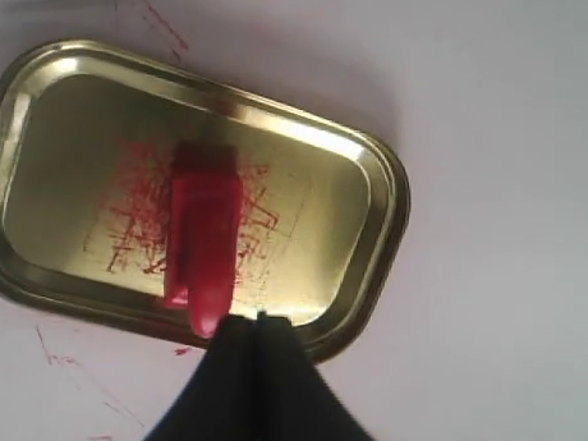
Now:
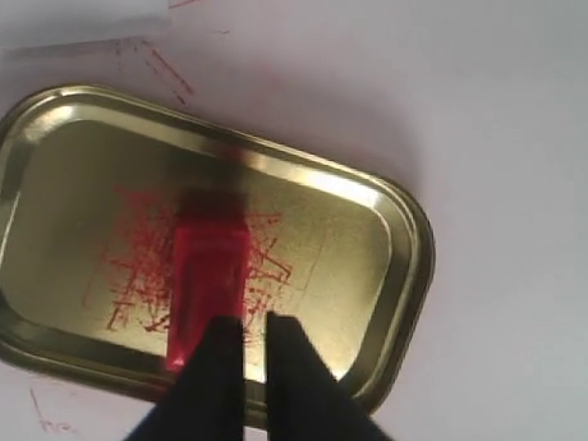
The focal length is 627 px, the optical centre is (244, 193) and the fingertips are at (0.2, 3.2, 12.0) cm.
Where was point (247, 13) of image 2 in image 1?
out of view
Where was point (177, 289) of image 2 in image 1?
[174, 236]
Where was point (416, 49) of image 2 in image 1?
[396, 9]
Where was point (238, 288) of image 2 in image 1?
[230, 235]
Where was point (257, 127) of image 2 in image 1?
[249, 82]
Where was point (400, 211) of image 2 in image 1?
[380, 164]
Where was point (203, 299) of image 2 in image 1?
[199, 245]
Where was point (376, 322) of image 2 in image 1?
[354, 265]
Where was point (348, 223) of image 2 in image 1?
[331, 174]
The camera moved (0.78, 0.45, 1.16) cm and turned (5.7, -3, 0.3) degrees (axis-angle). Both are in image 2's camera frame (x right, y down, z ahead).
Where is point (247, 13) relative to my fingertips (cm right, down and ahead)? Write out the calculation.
Same point in image 1: out of view, so can't triangulate
Estimated depth: about 18.4 cm
Right of the camera = (x - centre x) * depth / focal length = (247 - 244) * 18.4 / 627 = 0.1 cm
Down from the camera = (y - centre y) * depth / focal length = (13 - 193) * 18.4 / 627 = -5.3 cm
From the fingertips = (right, down, depth) - fingertips = (0.1, -5.3, 18.4) - (0.2, 3.2, 12.0) = (-0.1, -8.5, 6.4) cm
If I closed now, would that point be between the fingertips? no
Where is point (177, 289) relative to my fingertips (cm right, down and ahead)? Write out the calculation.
Same point in image 1: (174, 236)
Lens distortion: small
With the camera's turn undone = (174, 236) rotated by (-5.7, 3, -0.3) degrees = (207, 299)
Disparity in x = 207 - 177 = 30 px
Pixels from centre = 207 - 244 = -37 px
Depth = (focal length * move right - pixels from centre * move ahead) / disparity = (627 * 0.78 - (-37) * 1.16) / 30 = (489.06 - (-42.92)) / 30 = 531.98 / 30 = 17.7 cm
Right of the camera = (x - centre x) * depth / focal length = (177 - 244) * 17.7 / 627 = -1.9 cm
Down from the camera = (y - centre y) * depth / focal length = (289 - 193) * 17.7 / 627 = 2.7 cm
From the fingertips = (right, down, depth) - fingertips = (-1.9, 2.7, 17.7) - (0.2, 3.2, 12.0) = (-2.1, -0.5, 5.7) cm
If I closed now, would that point be between the fingertips? no
